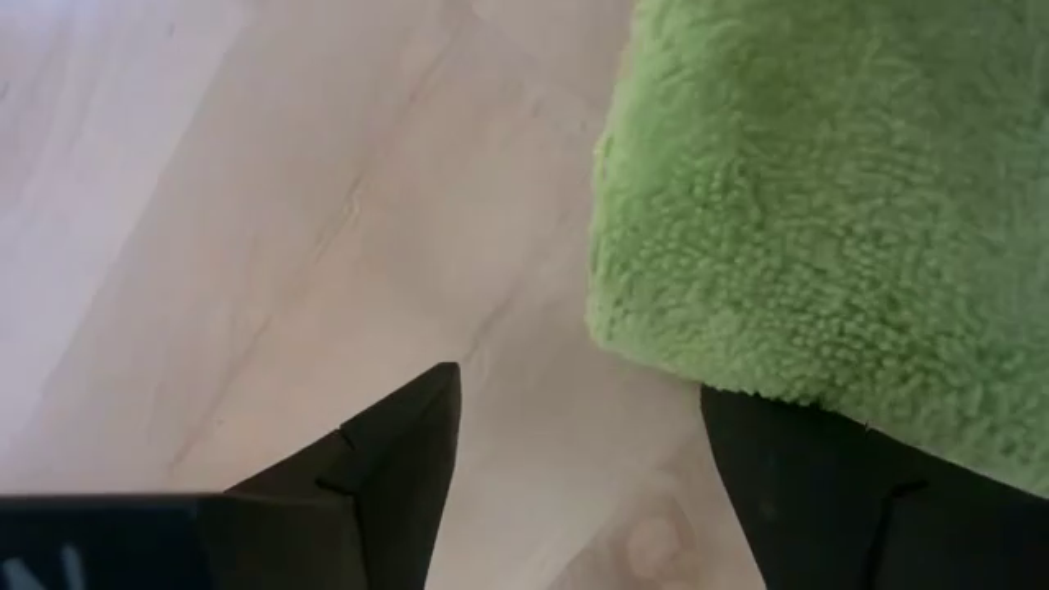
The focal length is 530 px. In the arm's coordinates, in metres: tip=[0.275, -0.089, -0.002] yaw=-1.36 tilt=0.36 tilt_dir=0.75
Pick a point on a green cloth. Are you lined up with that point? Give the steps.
Green cloth: pixel (821, 253)
Where the gripper would land: (581, 387)
Offset right in the picture ≈ 0.042 m
Offset up in the picture ≈ 0.027 m
Picture right, in the arm's axes = (cos(yaw), sin(yaw)) = (cos(-1.36), sin(-1.36)) = (0.209, -0.978)
Picture up, in the arm's axes = (-sin(yaw), cos(yaw)) = (0.978, 0.209)
Move = offset right × picture right + offset up × picture up = 0.042 × (0.209, -0.978) + 0.027 × (0.978, 0.209) = (0.035, -0.035) m
New position = tip + move = (0.275, -0.089) + (0.035, -0.035) = (0.310, -0.124) m
Length of the move = √(0.035² + (-0.035)²) = 0.049 m
Lined up (within 0.02 m)? 0.049 ≥ 0.02, so no
